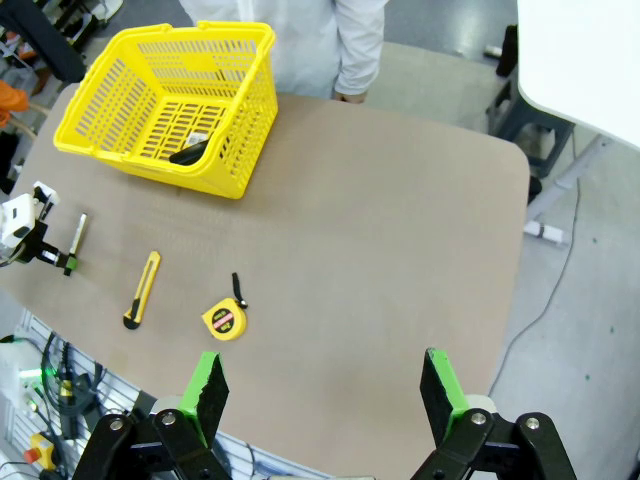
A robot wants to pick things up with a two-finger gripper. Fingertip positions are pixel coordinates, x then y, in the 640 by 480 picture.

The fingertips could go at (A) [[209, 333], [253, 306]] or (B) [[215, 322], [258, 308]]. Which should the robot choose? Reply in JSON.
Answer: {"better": "A", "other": "finger_hits_object"}

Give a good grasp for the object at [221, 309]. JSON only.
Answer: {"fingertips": [[228, 346], [235, 293]]}

